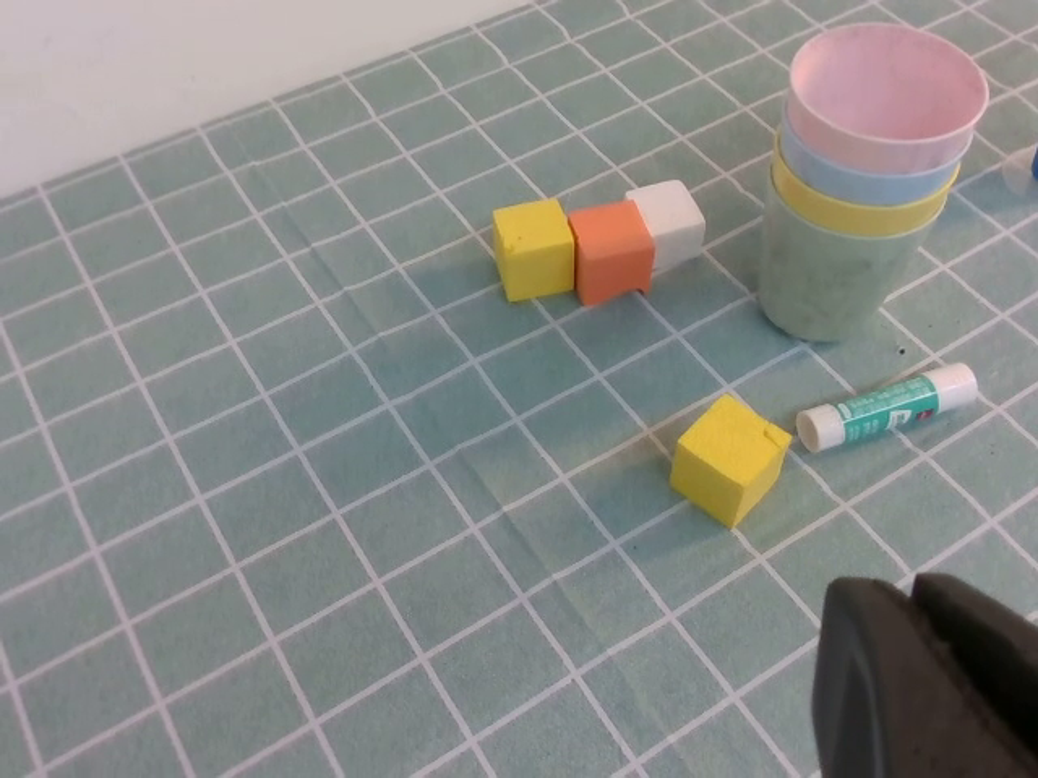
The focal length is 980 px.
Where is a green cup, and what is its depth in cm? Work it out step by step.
Pixel: (827, 279)
Endpoints: (763, 254), (898, 282)
Apparent size = √((898 − 763)² + (282 − 254)²) = 138 px
Physical size ≈ 6.0 cm
Distance = focal length × physical size / apparent size = 980 × 6.0 / 138 = 42.6 cm
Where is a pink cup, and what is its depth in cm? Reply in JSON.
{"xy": [887, 98], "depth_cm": 44.2}
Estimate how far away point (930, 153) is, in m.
0.381
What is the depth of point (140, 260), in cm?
53.3
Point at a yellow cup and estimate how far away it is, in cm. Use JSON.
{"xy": [845, 218], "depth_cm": 40.8}
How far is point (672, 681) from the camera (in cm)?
39.0
